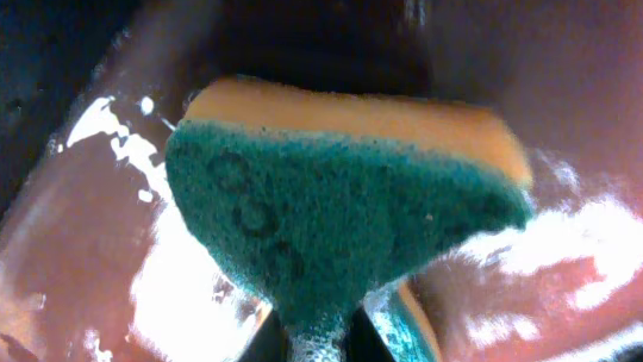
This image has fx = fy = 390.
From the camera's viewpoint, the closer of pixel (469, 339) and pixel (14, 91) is pixel (14, 91).
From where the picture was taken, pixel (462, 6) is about 3.0 inches away.
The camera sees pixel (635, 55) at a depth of 3.4 inches.
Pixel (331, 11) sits 2.9 inches from the camera.
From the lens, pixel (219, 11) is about 2.9 inches away.
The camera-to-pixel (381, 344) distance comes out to 2.7 inches.
